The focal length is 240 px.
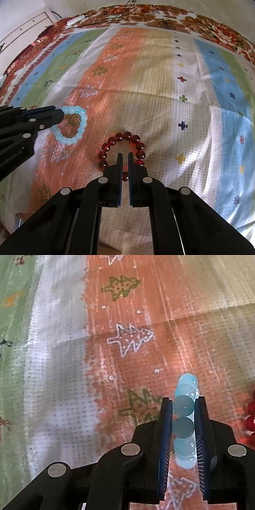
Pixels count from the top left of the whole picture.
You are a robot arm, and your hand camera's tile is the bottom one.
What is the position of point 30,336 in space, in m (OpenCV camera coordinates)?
(-0.103, -0.044, 0.231)

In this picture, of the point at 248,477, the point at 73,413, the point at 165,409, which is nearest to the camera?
the point at 248,477

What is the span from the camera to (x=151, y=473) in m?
0.08

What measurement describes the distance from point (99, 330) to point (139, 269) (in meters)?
0.09

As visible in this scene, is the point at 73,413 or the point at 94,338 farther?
the point at 94,338

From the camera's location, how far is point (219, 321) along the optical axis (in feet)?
0.67

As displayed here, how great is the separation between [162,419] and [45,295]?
0.22 meters

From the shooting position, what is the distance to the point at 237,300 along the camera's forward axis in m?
0.21

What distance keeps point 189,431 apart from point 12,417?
159 mm

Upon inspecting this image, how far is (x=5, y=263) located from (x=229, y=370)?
1.124 feet

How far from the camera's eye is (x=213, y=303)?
214mm

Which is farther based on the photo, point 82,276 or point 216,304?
point 82,276

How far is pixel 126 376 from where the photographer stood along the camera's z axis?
7.91 inches

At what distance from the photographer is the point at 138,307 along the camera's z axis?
227mm

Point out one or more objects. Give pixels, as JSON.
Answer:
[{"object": "light blue bead bracelet", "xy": [184, 421]}]

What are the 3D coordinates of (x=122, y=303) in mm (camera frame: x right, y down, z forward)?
(-7, -79, 232)

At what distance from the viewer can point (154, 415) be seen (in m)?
0.18

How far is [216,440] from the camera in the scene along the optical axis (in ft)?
0.28
